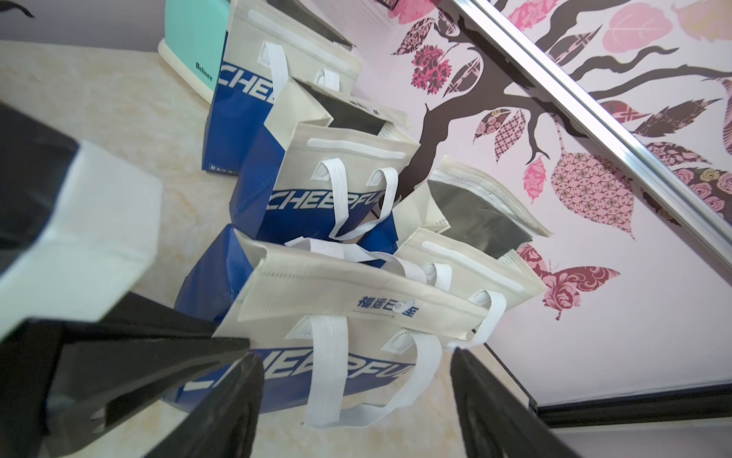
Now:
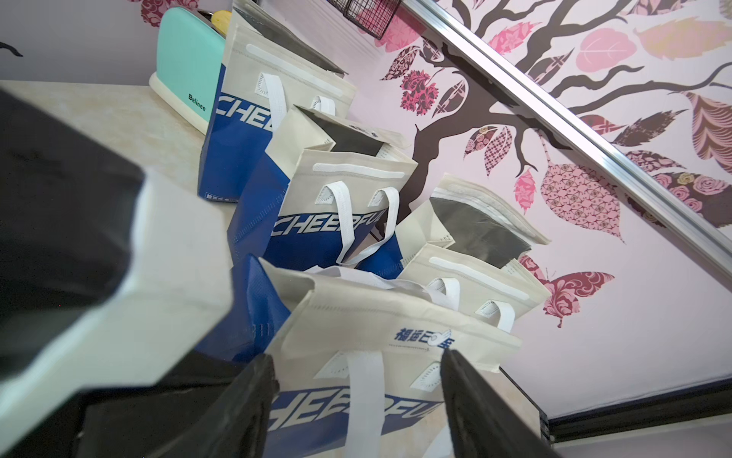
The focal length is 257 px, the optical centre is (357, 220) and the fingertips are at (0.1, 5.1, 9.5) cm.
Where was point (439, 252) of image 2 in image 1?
[431, 237]
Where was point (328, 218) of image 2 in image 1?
[325, 196]
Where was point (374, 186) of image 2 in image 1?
[372, 165]
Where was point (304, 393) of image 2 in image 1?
[277, 351]
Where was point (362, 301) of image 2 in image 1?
[318, 270]
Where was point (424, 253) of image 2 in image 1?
[417, 236]
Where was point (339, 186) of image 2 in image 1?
[335, 163]
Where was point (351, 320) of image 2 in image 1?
[309, 286]
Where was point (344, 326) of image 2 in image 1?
[303, 292]
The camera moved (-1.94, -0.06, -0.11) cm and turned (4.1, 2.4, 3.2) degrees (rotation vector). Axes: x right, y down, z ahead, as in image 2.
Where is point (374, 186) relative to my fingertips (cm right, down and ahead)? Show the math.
Same point in image 1: (372, 165)
Lens distortion: small
With the camera's turn undone = (372, 165) rotated by (-4.1, -2.4, -3.2) degrees = (359, 184)
Disparity in x = 359 - 374 = -15 px
Pixels from centre = 359 - 357 = 2 px
Depth = (focal length · move right - pixels from centre · move ahead) / disparity = (257 · (-1.94) - 2 · (-0.11)) / (-15) = (-498.58 - (-0.22)) / (-15) = -498.36 / (-15) = 33.2 cm
Right of the camera ≈ 2.2 cm
Down from the camera ≈ -4.1 cm
From the fingertips = (right, down, depth) - fingertips = (2.2, -4.1, 33.2) - (0.1, 5.1, 9.5) = (2.1, -9.2, 23.7) cm
Between the fingers? no
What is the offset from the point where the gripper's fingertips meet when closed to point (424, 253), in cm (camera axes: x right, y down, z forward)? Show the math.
Same point in image 1: (417, 236)
Lens distortion: small
With the camera's turn undone = (417, 236) rotated by (-4.1, -2.4, -3.2) degrees = (407, 251)
Disparity in x = 407 - 424 = -17 px
Pixels from centre = 407 - 357 = 50 px
Depth = (focal length · move right - pixels from centre · move ahead) / disparity = (257 · (-1.94) - 50 · (-0.11)) / (-17) = (-498.58 - (-5.5)) / (-17) = -493.08 / (-17) = 29.0 cm
Right of the camera ≈ 7.7 cm
Down from the camera ≈ 3.5 cm
From the fingertips = (right, down, depth) - fingertips = (7.7, 3.5, 29.0) - (0.1, 5.1, 9.5) = (7.6, -1.6, 19.5) cm
Between the fingers? no
